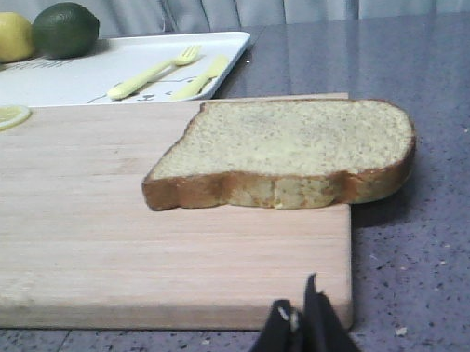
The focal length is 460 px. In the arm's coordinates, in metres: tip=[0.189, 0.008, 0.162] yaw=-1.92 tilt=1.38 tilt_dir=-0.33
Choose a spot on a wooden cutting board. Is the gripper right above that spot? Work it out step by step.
Wooden cutting board: pixel (139, 236)
Spot straight below the gripper: below the picture
Gap right in the picture ≈ -0.084 m
Gap up in the picture ≈ 0.104 m
Picture right, in the arm's axes = (cos(yaw), sin(yaw)) = (cos(-1.92), sin(-1.92)) = (-0.342, -0.940)
Picture up, in the arm's axes = (-sin(yaw), cos(yaw)) = (0.940, -0.342)
Move = gap right * picture right + gap up * picture up = -0.084 * (-0.342, -0.940) + 0.104 * (0.940, -0.342) = (0.126, 0.043) m
New position = tip + move = (0.189, 0.008) + (0.126, 0.043) = (0.315, 0.051) m
Distance to move = sqrt(0.126^2 + 0.043^2) = 0.133 m
Lined up (within 0.02 m)? 0.133 >= 0.02, so no
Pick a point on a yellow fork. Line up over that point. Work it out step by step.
Yellow fork: pixel (152, 73)
Spot straight below the gripper: below the picture
Gap right in the picture ≈ -0.158 m
Gap up in the picture ≈ 0.410 m
Picture right, in the arm's axes = (cos(yaw), sin(yaw)) = (cos(-1.92), sin(-1.92)) = (-0.342, -0.940)
Picture up, in the arm's axes = (-sin(yaw), cos(yaw)) = (0.940, -0.342)
Move = gap right * picture right + gap up * picture up = -0.158 * (-0.342, -0.940) + 0.410 * (0.940, -0.342) = (0.439, 0.008) m
New position = tip + move = (0.189, 0.008) + (0.439, 0.008) = (0.628, 0.016) m
Distance to move = sqrt(0.439^2 + 0.008^2) = 0.439 m
Already lined up (within 0.02 m)? 0.439 >= 0.02, so no
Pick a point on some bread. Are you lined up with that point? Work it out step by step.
Bread: pixel (288, 148)
Spot straight below the gripper: below the picture
Gap right in the picture ≈ -0.008 m
Gap up in the picture ≈ 0.156 m
Picture right, in the arm's axes = (cos(yaw), sin(yaw)) = (cos(-1.92), sin(-1.92)) = (-0.342, -0.940)
Picture up, in the arm's axes = (-sin(yaw), cos(yaw)) = (0.940, -0.342)
Move = gap right * picture right + gap up * picture up = -0.008 * (-0.342, -0.940) + 0.156 * (0.940, -0.342) = (0.149, -0.046) m
New position = tip + move = (0.189, 0.008) + (0.149, -0.046) = (0.338, -0.038) m
Distance to move = sqrt(0.149^2 + (-0.046)^2) = 0.156 m
Lined up (within 0.02 m)? 0.156 >= 0.02, so no
